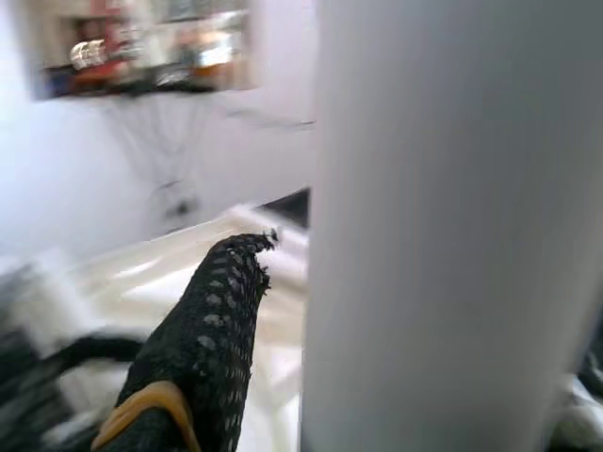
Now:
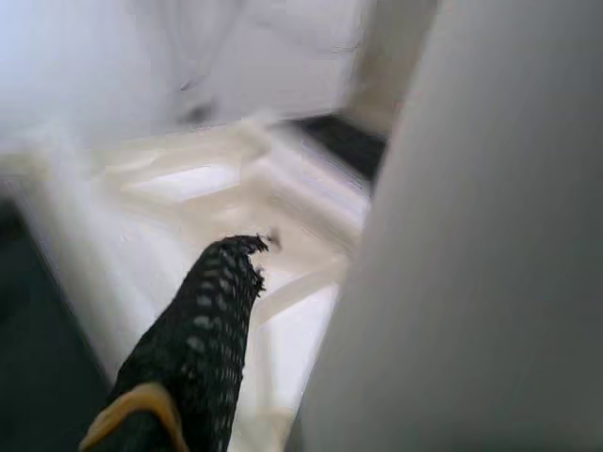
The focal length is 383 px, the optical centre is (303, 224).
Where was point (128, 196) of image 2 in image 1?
[124, 306]
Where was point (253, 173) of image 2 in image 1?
hidden
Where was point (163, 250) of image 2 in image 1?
hidden
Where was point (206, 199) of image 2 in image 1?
hidden
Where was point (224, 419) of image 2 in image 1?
on the gripper
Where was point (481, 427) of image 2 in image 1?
on the gripper
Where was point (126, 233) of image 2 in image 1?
hidden
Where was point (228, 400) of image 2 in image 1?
on the gripper
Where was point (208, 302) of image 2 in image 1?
on the gripper
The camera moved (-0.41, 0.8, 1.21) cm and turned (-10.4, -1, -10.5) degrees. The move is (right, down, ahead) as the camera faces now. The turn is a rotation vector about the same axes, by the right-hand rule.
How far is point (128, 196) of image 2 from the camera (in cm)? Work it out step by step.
Same point in image 1: (124, 306)
Lens distortion: small
Corrected for the turn = (124, 306) rotated by (10.4, 1, 10.5) degrees = (129, 203)
Disparity in y = 203 − 196 = 7 px, too small to triangulate
Depth ≈ 43.0 cm
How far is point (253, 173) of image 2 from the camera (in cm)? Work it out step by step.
Same point in image 1: hidden, so can't triangulate
Depth ≈ 48.8 cm
